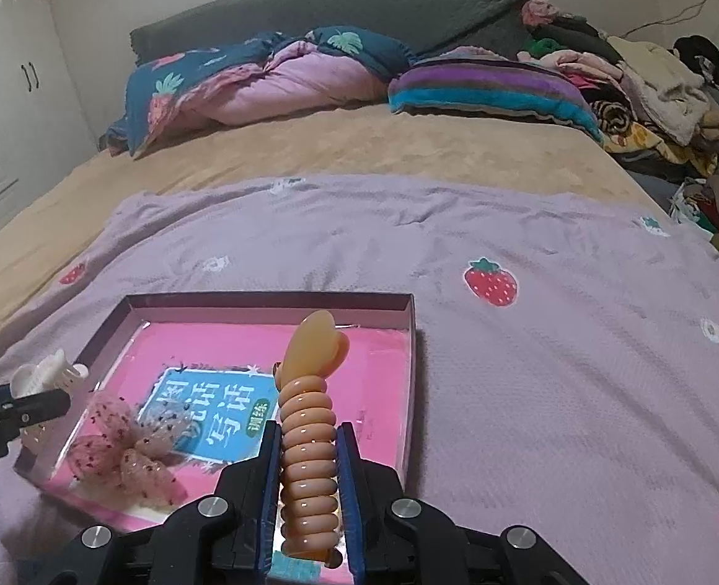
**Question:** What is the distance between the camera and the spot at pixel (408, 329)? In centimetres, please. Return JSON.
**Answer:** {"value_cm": 32.2}

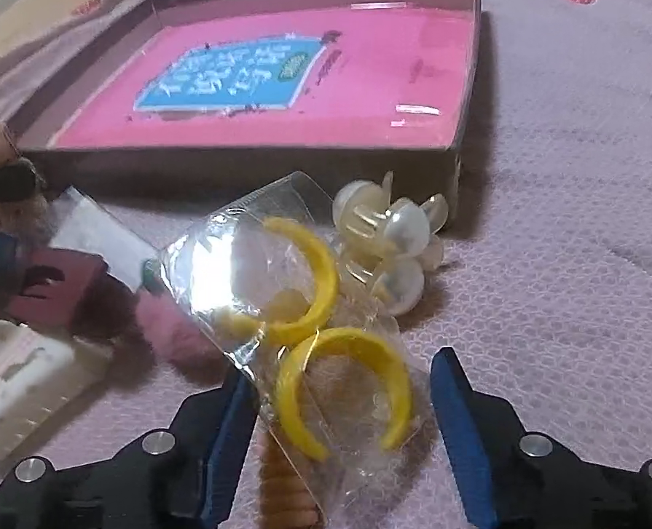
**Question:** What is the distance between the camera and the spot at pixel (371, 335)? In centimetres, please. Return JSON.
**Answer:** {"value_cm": 11.8}

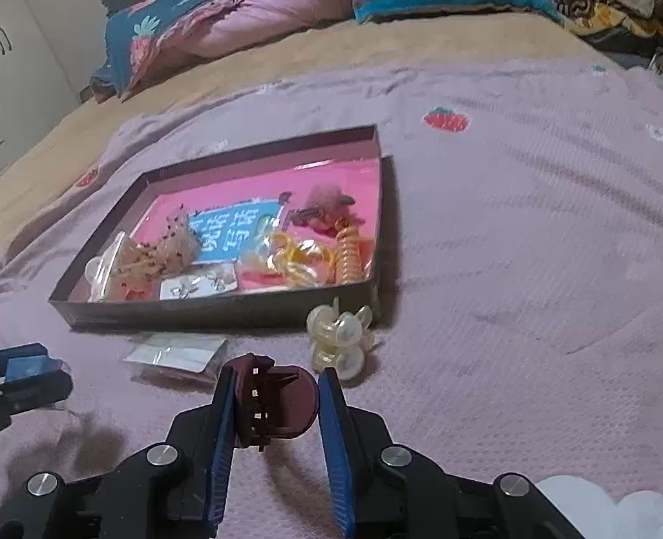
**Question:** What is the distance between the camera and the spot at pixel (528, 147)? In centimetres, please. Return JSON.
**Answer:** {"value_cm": 35.7}

